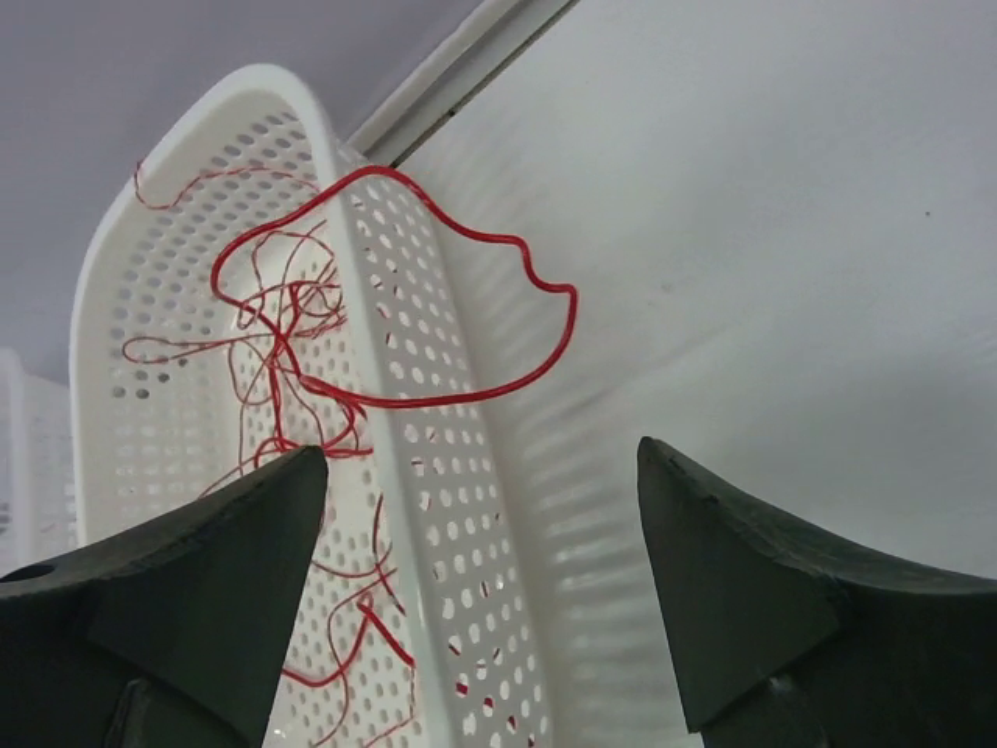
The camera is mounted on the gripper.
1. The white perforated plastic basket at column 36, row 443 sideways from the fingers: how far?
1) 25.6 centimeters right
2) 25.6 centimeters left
2)
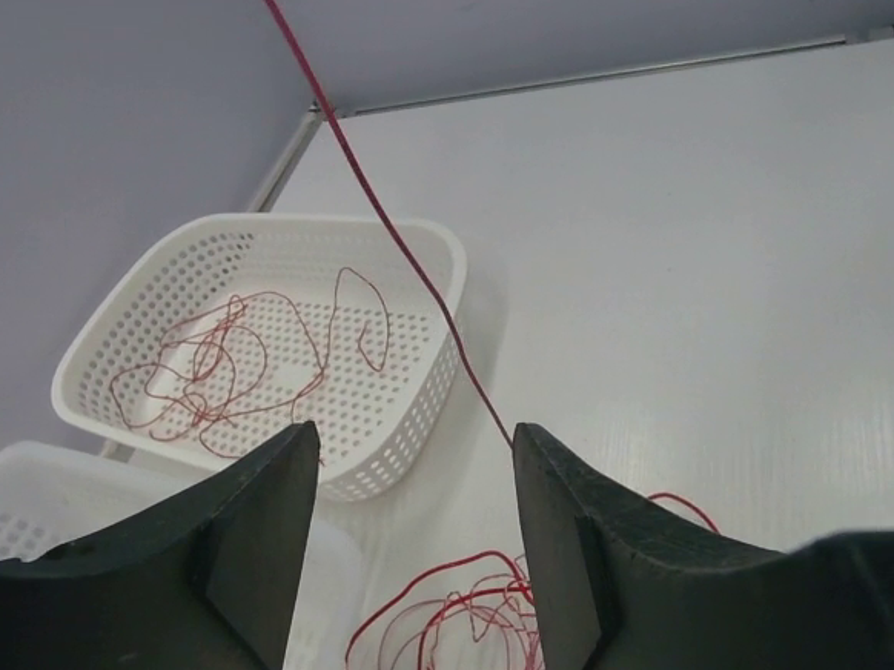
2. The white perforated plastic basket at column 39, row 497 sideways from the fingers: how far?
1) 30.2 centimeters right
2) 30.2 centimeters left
2)
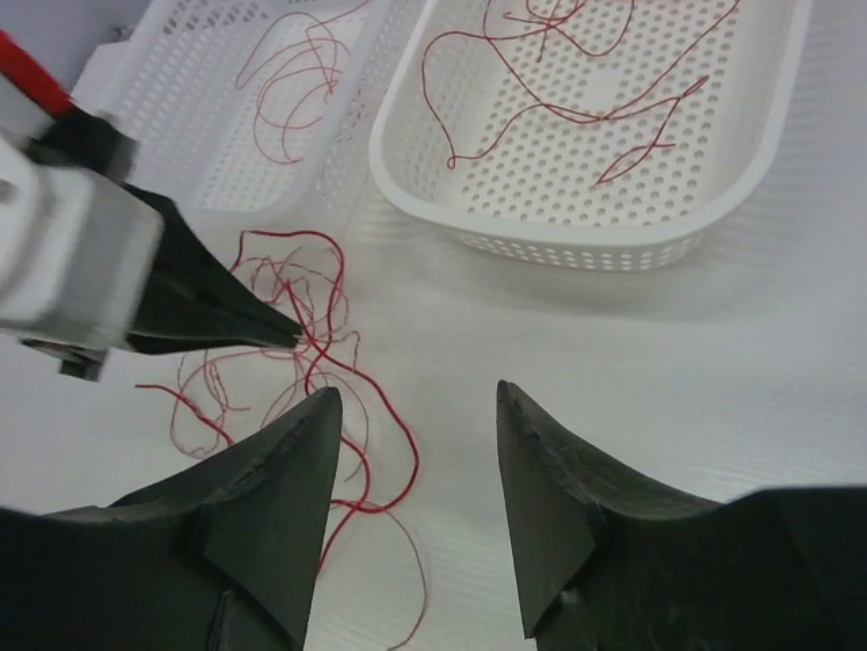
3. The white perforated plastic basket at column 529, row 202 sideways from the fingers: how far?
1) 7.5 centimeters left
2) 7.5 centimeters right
2)
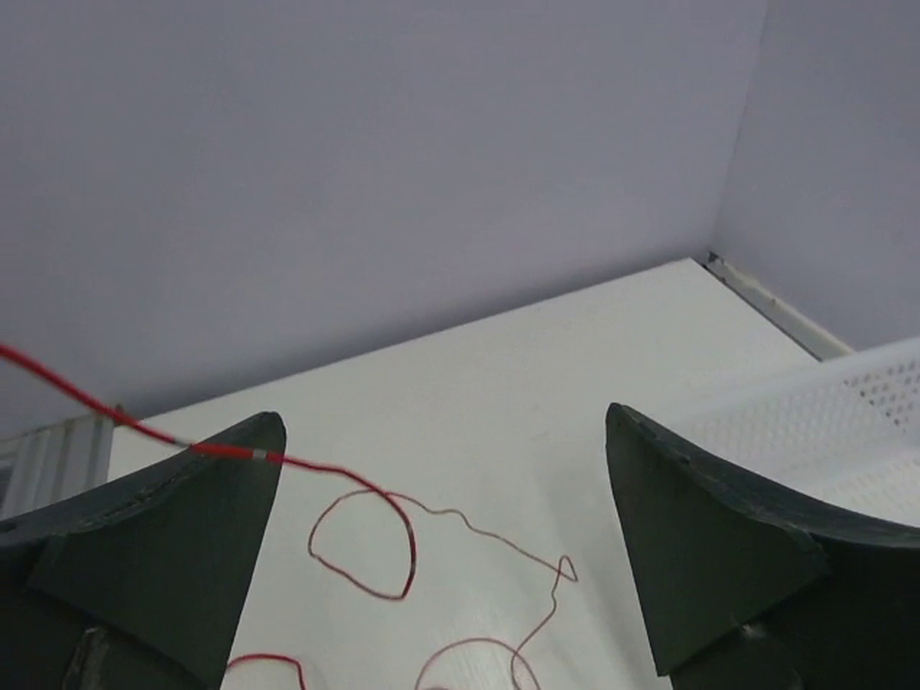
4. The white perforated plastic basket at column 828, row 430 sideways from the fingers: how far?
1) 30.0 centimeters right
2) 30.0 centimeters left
1)
